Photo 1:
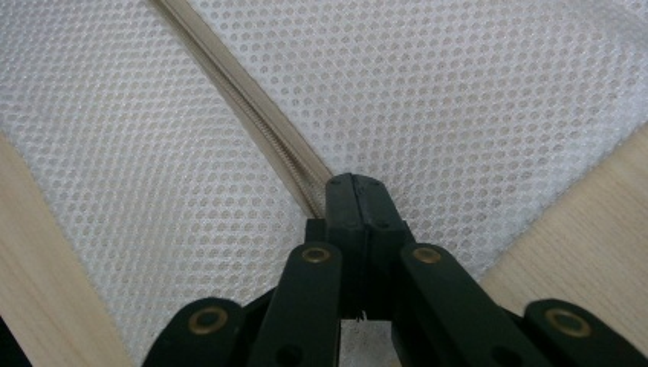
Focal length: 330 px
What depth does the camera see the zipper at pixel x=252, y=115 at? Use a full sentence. The camera sees the zipper at pixel x=252, y=115 at a depth of 12.0 centimetres.
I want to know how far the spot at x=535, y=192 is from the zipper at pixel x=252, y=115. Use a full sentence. The spot at x=535, y=192 and the zipper at pixel x=252, y=115 are 9.9 centimetres apart.
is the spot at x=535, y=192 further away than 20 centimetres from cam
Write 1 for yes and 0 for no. 0
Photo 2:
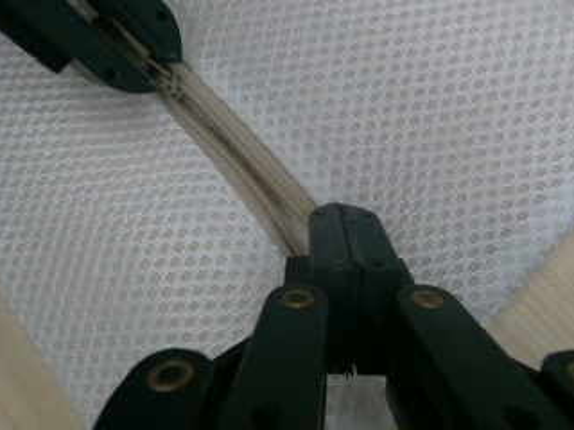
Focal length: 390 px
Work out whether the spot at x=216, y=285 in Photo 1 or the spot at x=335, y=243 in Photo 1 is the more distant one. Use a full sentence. Seen from the camera, of the spot at x=216, y=285 in Photo 1 and the spot at x=335, y=243 in Photo 1 the further one is the spot at x=216, y=285 in Photo 1.
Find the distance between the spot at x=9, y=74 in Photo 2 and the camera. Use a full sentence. The distance from the camera to the spot at x=9, y=74 in Photo 2 is 13.3 centimetres.
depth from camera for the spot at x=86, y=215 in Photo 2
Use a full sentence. The camera depth at the spot at x=86, y=215 in Photo 2 is 12.2 centimetres.
